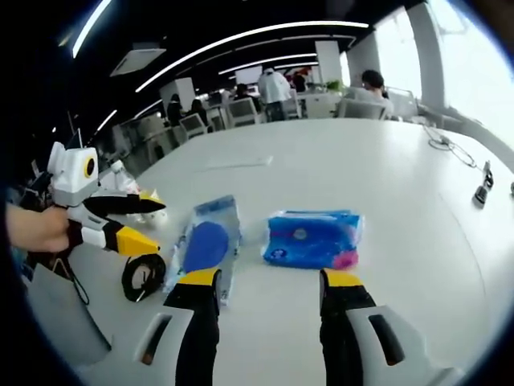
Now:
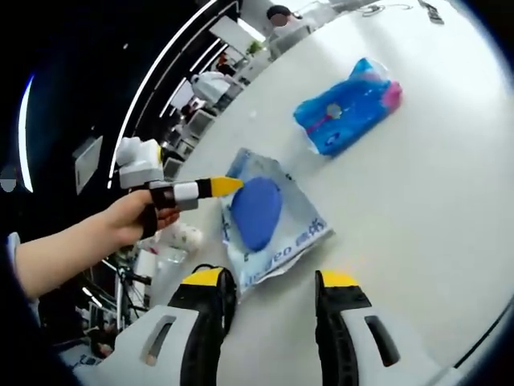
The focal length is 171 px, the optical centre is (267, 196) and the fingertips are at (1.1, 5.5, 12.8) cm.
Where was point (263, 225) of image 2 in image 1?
[199, 262]
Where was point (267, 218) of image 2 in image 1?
[205, 261]
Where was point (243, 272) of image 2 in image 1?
[172, 279]
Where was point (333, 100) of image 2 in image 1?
[304, 227]
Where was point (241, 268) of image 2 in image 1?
[172, 276]
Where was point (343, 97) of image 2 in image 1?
[313, 231]
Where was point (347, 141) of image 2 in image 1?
[286, 263]
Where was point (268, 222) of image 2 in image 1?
[204, 264]
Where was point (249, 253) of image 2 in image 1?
[182, 271]
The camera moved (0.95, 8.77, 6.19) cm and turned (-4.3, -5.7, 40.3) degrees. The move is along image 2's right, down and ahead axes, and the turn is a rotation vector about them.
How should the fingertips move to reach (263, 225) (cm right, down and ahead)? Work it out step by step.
Match in image 1: (199, 262)
Lens distortion: too large to triangulate
Depth by eye: about 18.5 cm
Right of the camera = (x - centre x) * depth / focal length = (263 - 267) * 18.5 / 171 = -0.4 cm
Down from the camera = (y - centre y) * depth / focal length = (225 - 196) * 18.5 / 171 = 3.1 cm
From the fingertips = (right, down, depth) - fingertips = (-0.4, 3.1, 18.5) - (1.1, 5.5, 12.8) = (-1.5, -2.4, 5.7) cm
Would the fingertips close on that exact spot? no
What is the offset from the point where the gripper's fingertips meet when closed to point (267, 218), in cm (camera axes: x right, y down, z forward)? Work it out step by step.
Match in image 1: (205, 261)
Lens distortion: too large to triangulate
Depth by eye: about 18.6 cm
Right of the camera = (x - centre x) * depth / focal length = (267 - 267) * 18.6 / 171 = 0.0 cm
Down from the camera = (y - centre y) * depth / focal length = (218 - 196) * 18.6 / 171 = 2.4 cm
From the fingertips = (right, down, depth) - fingertips = (0.0, 2.4, 18.6) - (1.1, 5.5, 12.8) = (-1.1, -3.1, 5.8) cm
Would the fingertips close on that exact spot? no
